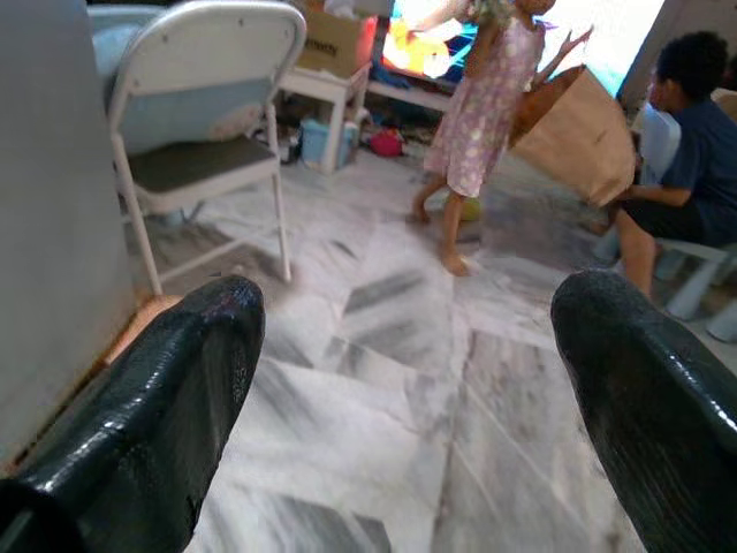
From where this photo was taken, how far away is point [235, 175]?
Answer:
1.061 m
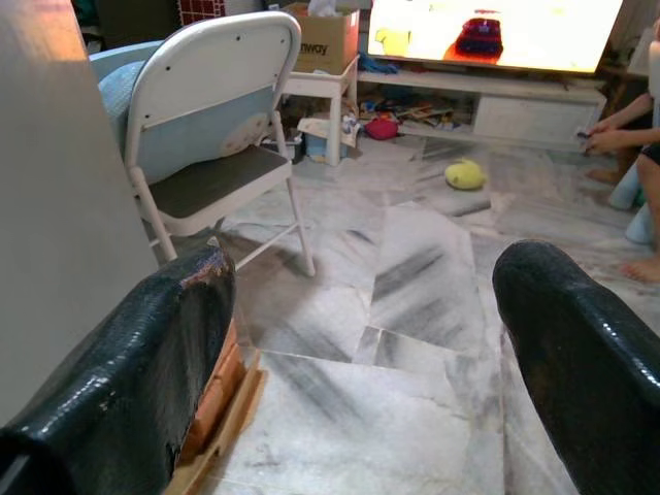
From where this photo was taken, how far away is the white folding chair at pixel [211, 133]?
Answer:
0.918 m
